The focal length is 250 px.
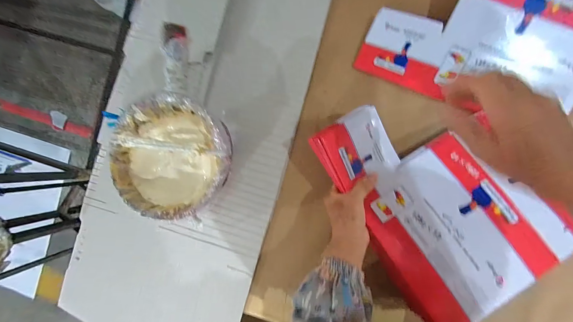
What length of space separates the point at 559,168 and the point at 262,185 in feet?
1.245

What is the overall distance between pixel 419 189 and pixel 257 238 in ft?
0.964

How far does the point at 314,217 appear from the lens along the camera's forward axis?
46.4 centimetres

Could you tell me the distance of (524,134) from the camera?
19.8 cm

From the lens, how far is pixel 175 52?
37.0 cm

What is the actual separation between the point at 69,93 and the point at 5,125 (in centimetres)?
28.6

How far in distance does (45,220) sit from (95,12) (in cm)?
104.0

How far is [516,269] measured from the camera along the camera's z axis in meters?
0.366

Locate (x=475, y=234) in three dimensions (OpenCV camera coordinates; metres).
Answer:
(0.283, 0.110, 0.376)

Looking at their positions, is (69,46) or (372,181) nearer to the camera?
(372,181)

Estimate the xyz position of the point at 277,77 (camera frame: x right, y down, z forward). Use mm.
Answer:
(-17, -159, 476)

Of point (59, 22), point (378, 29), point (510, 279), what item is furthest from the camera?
point (59, 22)

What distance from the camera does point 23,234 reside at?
105.6 centimetres

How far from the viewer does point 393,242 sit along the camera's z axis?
37.4 centimetres

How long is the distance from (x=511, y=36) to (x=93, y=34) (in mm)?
1534

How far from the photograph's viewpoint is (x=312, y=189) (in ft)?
1.538

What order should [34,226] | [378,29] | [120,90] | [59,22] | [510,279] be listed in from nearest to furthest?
[510,279]
[378,29]
[120,90]
[34,226]
[59,22]

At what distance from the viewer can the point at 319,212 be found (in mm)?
463

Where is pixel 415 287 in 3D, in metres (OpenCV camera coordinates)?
(0.181, 0.178, 0.353)

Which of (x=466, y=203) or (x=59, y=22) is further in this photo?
(x=59, y=22)

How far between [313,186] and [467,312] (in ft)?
0.943

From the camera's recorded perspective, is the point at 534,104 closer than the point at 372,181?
Yes

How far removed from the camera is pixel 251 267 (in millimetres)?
474
